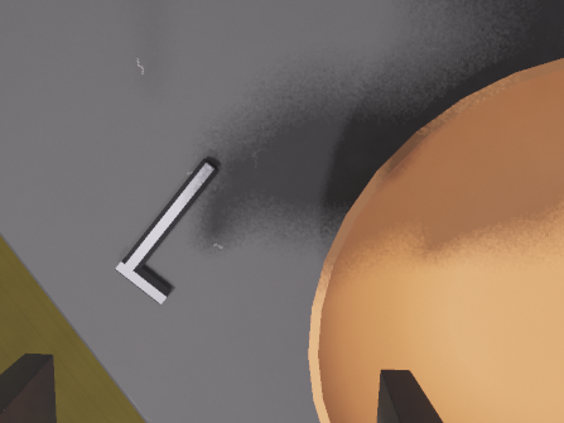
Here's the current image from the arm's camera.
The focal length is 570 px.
1. Estimate the distance from the camera to the hex key near (162,231). Give it in inches.
8.2
2. camera to the bowl near (540,298) distance pls
Give it in inches.
8.4
3. how far away is the surface at (422,272) from the camera in this shot
Give it in inches.
8.4
4. Give me the range from the camera to the surface at (106,10). Give it in inches.
7.8
